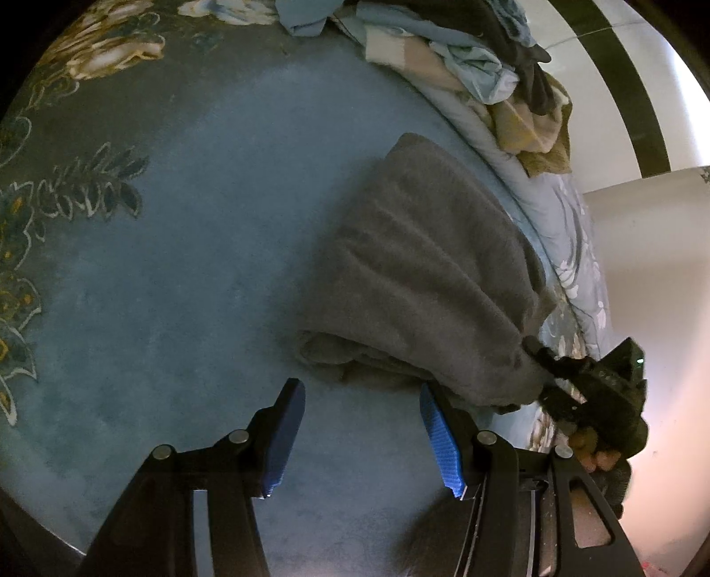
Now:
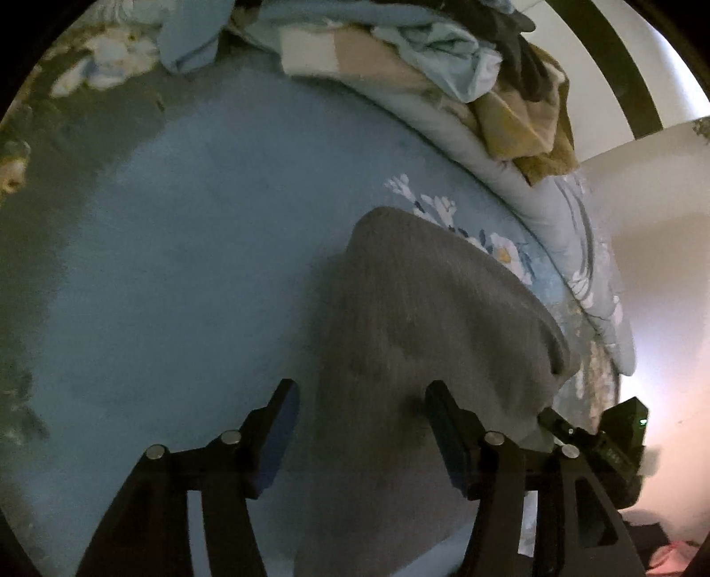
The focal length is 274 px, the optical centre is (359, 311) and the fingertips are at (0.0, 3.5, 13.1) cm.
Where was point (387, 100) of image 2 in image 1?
[429, 92]
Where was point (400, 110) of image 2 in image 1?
[437, 101]
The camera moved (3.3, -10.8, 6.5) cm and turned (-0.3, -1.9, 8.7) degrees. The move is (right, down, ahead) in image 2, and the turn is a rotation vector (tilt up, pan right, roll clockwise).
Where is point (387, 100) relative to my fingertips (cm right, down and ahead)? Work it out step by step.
Same point in image 1: (429, 92)
Lens distortion: too large to triangulate
Depth ~ 21.5 cm
Right of the camera ~ 2.9 cm
Down from the camera ~ -21.5 cm
From the fingertips = (right, down, depth) - fingertips = (2.9, -21.5, 21.5) - (0.0, 3.5, 13.1) = (2.9, -25.0, 8.4) cm
Between the fingers? no
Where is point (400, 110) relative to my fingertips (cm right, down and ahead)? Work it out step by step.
Same point in image 1: (437, 101)
Lens distortion: too large to triangulate
Depth ~ 22.5 cm
Right of the camera ~ 4.3 cm
Down from the camera ~ -20.9 cm
From the fingertips = (right, down, depth) - fingertips = (4.3, -20.9, 22.5) - (0.0, 3.5, 13.1) = (4.3, -24.4, 9.4) cm
Between the fingers? no
